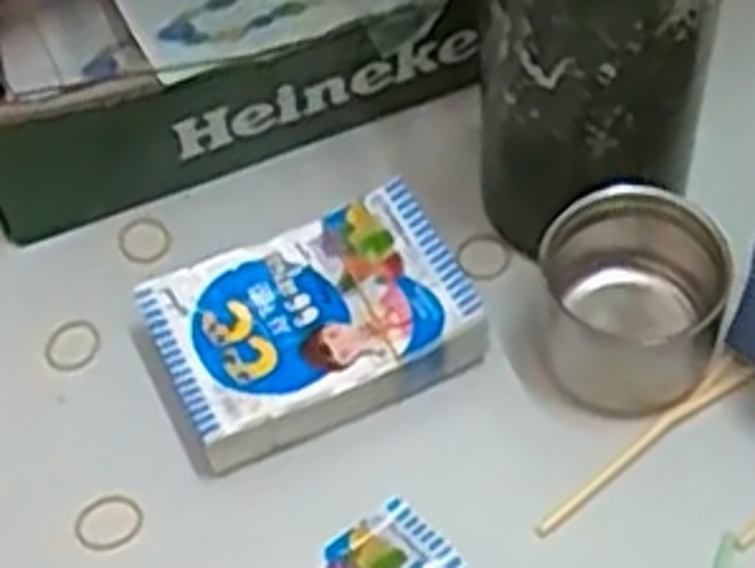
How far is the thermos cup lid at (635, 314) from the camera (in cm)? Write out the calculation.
Opposite edges: (632, 183), (632, 417)
True span ≈ 7.9 cm
Span in the image = 417 - 183 = 234 px
Focal length ≈ 1500 px
Depth = focal length × true span / span in the image = 1500 × 7.9 / 234 = 50.6 cm
